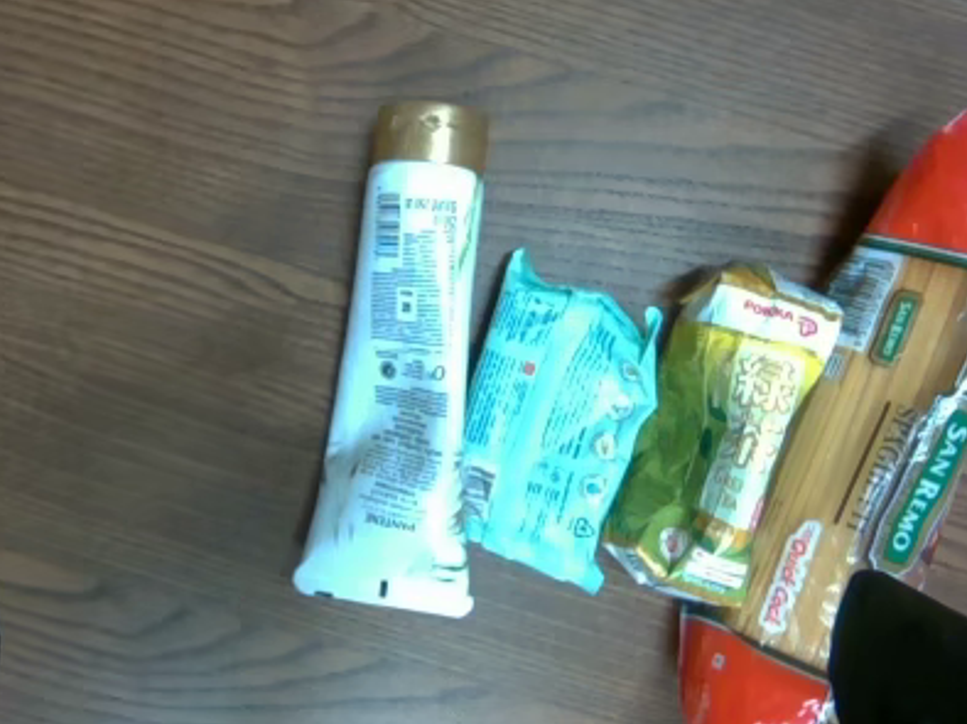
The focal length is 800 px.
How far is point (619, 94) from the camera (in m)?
0.37
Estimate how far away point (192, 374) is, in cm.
36.5
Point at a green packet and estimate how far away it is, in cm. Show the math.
Pixel: (563, 396)
Opposite edges: (513, 558), (594, 293)
Apparent span = sqrt((594 - 513)^2 + (558 - 293)^2) = 277 px
Real span: about 12.0 cm
Depth = focal length * real span / apparent span = 800 * 12.0 / 277 = 34.7 cm
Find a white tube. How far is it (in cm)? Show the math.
Pixel: (384, 548)
Opposite edges: (381, 605), (459, 108)
Apparent span = sqrt((459 - 381)^2 + (605 - 108)^2) = 503 px
Real span: about 21.1 cm
Depth = focal length * real span / apparent span = 800 * 21.1 / 503 = 33.6 cm
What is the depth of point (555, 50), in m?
0.36
